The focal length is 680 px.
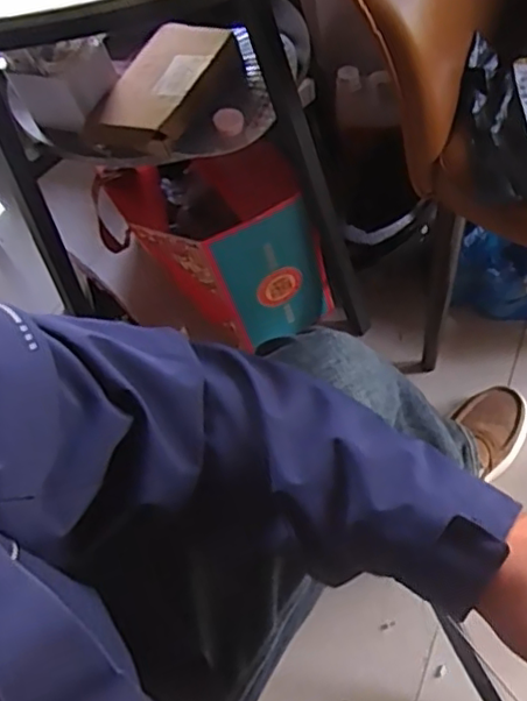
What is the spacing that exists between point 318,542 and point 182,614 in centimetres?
12.1

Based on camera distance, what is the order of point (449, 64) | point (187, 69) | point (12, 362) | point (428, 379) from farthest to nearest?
point (428, 379)
point (187, 69)
point (449, 64)
point (12, 362)

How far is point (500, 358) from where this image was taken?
1021mm

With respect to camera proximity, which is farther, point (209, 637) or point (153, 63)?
point (153, 63)

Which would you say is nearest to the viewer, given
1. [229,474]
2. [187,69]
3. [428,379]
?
[229,474]

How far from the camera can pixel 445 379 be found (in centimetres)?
102.4

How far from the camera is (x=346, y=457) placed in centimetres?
39.4

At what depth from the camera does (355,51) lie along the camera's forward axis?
1148 mm

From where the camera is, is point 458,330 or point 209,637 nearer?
point 209,637

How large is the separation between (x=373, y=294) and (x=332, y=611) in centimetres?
47.3

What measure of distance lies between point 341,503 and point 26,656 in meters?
0.189

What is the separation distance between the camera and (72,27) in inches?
18.21

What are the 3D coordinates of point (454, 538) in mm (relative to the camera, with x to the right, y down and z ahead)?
(102, 100, 355)

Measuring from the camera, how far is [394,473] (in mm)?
388

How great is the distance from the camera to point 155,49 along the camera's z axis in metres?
0.852

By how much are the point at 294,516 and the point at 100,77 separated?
24.64 inches

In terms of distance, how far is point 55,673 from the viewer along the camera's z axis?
0.253m

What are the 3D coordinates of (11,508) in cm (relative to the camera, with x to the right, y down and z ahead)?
(-10.6, 6.7, 32.5)

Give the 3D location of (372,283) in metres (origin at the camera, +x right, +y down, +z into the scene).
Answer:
(0.180, -0.110, 1.077)

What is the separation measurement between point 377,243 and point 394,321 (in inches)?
5.19

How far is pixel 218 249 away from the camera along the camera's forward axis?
2.927ft

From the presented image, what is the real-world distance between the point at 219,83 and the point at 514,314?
575 mm

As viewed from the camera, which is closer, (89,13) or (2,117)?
(89,13)
